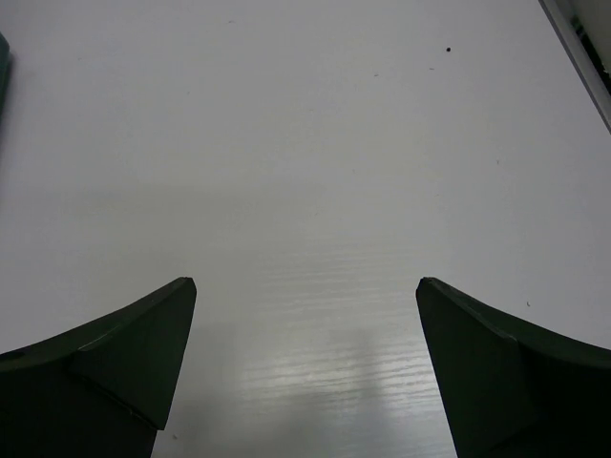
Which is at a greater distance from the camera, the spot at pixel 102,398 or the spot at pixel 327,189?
the spot at pixel 327,189
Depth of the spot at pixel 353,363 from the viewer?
approx. 20.4 cm
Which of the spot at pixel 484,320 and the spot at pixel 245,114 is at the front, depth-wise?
the spot at pixel 484,320
